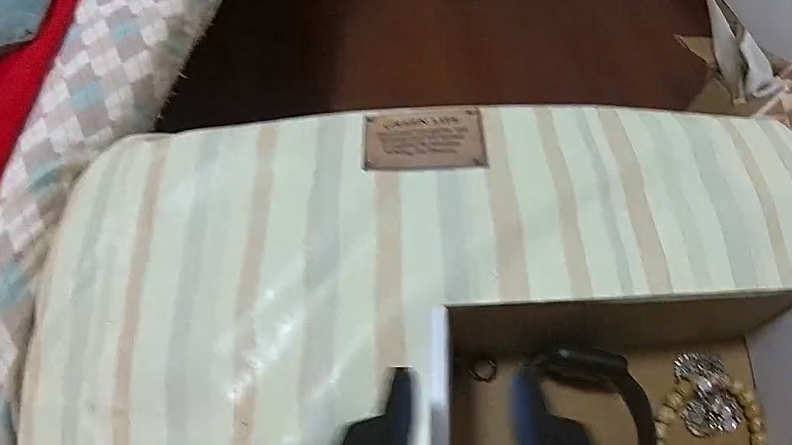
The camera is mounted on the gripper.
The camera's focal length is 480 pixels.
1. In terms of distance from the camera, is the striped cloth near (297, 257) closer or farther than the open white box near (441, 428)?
farther
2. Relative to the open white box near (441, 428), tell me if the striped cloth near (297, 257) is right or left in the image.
left
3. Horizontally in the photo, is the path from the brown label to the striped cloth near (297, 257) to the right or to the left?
left
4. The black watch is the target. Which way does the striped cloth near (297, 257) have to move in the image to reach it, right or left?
right
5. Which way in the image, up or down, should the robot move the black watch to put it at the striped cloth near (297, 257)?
up
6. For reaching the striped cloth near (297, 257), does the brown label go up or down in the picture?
down
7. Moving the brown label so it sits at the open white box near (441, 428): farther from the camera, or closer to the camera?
closer
